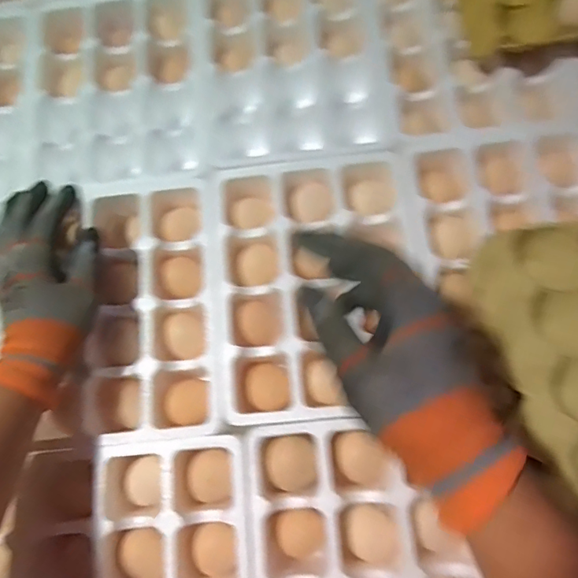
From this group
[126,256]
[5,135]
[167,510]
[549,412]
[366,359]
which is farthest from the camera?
[5,135]

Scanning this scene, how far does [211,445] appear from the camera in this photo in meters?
0.40

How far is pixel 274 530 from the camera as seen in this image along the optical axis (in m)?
0.40

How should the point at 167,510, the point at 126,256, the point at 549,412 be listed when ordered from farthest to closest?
the point at 126,256 → the point at 167,510 → the point at 549,412

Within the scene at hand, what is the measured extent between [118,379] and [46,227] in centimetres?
14.4

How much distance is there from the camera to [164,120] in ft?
1.68

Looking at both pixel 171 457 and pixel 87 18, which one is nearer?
pixel 171 457

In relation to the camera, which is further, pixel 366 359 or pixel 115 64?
pixel 115 64

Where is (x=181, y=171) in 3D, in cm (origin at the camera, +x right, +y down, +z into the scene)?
(-12.0, -13.1, 52.7)

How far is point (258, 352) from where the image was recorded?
42.0 cm

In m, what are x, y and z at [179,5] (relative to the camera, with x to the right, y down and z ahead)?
(-0.126, -0.325, 0.540)

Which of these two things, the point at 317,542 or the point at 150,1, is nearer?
the point at 317,542

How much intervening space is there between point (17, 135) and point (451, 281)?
46.0 centimetres

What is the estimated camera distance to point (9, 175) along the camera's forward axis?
482mm

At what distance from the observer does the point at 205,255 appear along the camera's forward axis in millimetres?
438

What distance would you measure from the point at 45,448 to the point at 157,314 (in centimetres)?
14.5

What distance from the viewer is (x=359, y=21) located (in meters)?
0.51

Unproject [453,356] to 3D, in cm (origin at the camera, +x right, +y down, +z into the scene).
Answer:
(8.0, 3.3, 23.0)

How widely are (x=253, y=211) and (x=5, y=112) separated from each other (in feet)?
0.93

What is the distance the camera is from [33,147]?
492mm

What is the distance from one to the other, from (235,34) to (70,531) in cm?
51.1

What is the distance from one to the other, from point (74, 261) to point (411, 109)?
0.35 meters

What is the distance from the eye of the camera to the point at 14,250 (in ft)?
1.23
